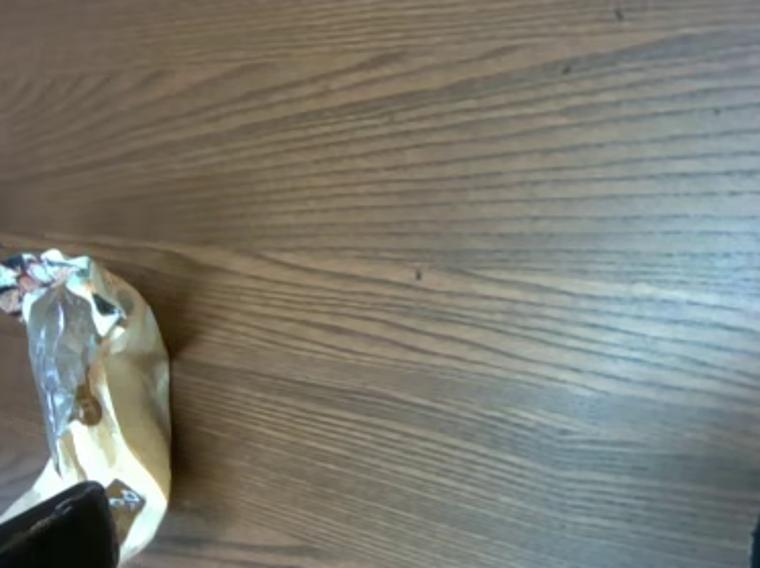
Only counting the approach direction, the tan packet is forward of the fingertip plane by 24.4 centimetres.
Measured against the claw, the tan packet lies left.
